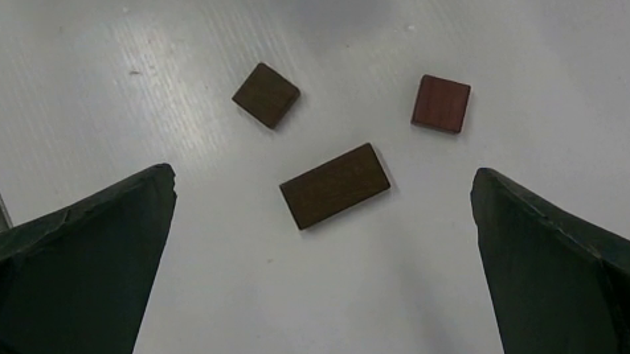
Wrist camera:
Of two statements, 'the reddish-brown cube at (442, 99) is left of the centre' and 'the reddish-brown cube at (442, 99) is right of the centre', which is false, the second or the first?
the first
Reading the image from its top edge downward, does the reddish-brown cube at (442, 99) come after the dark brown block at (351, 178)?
no
